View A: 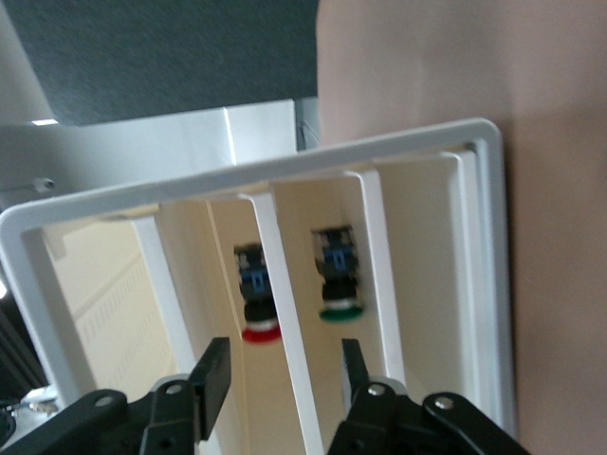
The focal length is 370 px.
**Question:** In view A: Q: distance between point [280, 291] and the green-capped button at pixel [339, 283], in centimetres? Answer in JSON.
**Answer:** {"answer_cm": 9.2}

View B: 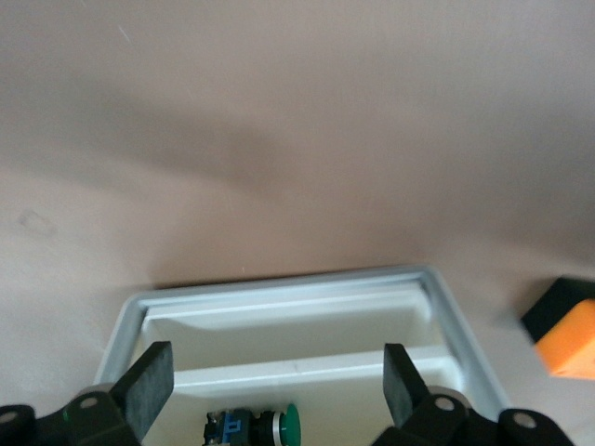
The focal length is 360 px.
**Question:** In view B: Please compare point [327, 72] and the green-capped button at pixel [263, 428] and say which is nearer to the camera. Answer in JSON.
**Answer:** {"answer": "point [327, 72]"}

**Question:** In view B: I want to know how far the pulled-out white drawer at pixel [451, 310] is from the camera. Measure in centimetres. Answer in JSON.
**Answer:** {"answer_cm": 30.3}

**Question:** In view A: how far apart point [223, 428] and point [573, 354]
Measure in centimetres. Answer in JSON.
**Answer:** {"answer_cm": 26.3}

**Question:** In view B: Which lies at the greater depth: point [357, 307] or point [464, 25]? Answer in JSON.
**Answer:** {"answer": "point [357, 307]"}

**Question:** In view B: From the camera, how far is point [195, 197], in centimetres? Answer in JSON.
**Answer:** {"answer_cm": 28.1}

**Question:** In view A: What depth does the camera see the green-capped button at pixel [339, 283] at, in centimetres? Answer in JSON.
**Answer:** {"answer_cm": 30.5}

